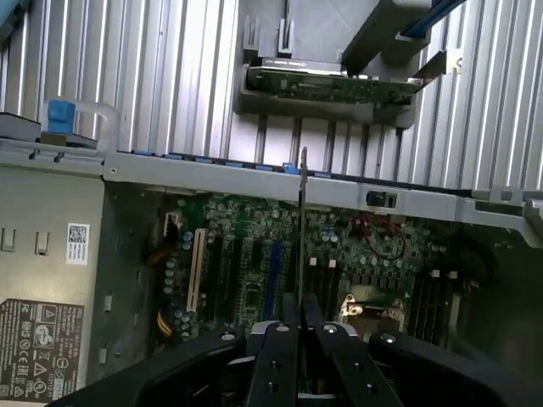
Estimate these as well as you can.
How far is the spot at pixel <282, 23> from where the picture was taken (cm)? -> 34.5 cm.
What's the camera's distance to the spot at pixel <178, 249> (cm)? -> That's 36.0 cm.
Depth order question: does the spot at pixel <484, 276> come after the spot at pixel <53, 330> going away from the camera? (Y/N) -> Y.
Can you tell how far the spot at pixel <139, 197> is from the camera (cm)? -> I'd say 27.7 cm.
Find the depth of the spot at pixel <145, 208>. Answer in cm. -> The camera is 29.6 cm from the spot at pixel <145, 208>.
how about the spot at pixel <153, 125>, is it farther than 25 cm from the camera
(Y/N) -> Y.
